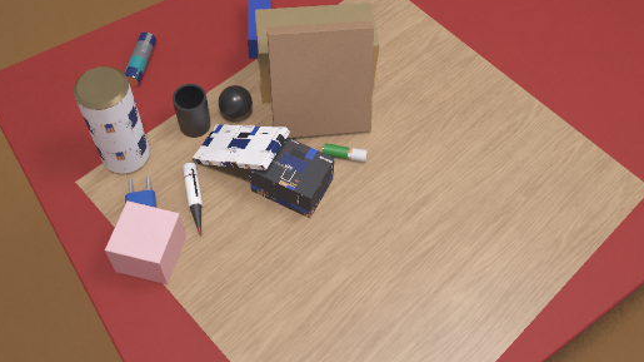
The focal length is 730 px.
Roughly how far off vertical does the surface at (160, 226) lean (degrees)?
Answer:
About 90 degrees.
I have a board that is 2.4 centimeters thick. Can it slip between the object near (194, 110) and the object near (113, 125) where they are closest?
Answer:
Yes.
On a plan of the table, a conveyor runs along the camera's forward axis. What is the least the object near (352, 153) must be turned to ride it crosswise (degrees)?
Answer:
About 10 degrees.
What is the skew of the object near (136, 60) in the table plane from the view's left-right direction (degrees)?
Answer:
About 80 degrees.
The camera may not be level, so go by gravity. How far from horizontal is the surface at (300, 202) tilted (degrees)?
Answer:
About 90 degrees.
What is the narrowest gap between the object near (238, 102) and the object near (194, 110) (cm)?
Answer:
About 1.3 centimeters.
